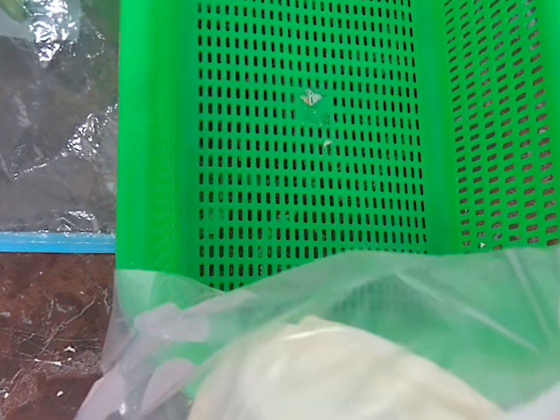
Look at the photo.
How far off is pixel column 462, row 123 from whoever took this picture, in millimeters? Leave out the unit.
381
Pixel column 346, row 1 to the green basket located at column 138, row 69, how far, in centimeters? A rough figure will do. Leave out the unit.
22
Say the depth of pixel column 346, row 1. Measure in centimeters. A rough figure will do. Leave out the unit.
40
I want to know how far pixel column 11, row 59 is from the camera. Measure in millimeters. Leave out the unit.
317
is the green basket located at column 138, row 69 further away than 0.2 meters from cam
Yes
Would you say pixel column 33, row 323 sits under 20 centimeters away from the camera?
No
